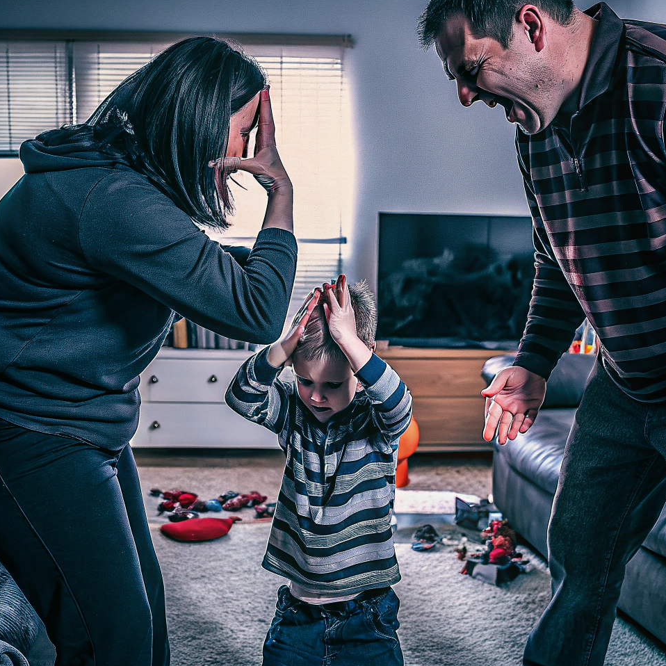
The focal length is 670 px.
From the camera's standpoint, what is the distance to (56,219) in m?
0.90

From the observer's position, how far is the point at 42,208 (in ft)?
2.97

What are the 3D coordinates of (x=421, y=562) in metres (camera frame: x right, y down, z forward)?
(0.30, 0.78, 2.28)

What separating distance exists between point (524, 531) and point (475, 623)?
52cm

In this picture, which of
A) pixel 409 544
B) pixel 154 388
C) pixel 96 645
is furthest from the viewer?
pixel 154 388

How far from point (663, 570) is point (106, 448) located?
1394mm

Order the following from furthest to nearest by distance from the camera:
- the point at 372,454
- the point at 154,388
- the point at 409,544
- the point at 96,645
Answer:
the point at 154,388 → the point at 409,544 → the point at 372,454 → the point at 96,645

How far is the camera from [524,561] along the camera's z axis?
2235mm

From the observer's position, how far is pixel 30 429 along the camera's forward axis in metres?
0.94

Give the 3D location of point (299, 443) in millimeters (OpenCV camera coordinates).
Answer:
(-72, 237, 1433)

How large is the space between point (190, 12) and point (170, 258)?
11.1ft

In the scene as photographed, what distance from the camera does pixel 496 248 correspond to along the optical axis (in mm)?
3642

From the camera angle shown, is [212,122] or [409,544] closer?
[212,122]

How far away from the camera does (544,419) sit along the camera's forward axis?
2427 mm

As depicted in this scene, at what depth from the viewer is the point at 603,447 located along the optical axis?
1.21 m

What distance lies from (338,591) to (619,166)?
947 millimetres

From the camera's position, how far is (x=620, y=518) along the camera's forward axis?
1.22 metres

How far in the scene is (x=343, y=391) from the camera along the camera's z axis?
4.75 ft

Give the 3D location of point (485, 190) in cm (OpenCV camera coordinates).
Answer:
(90, -84, 392)

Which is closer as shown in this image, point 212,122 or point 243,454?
point 212,122

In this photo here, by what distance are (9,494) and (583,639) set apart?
104cm

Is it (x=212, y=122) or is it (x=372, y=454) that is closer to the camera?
(x=212, y=122)

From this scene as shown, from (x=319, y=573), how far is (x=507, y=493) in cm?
131
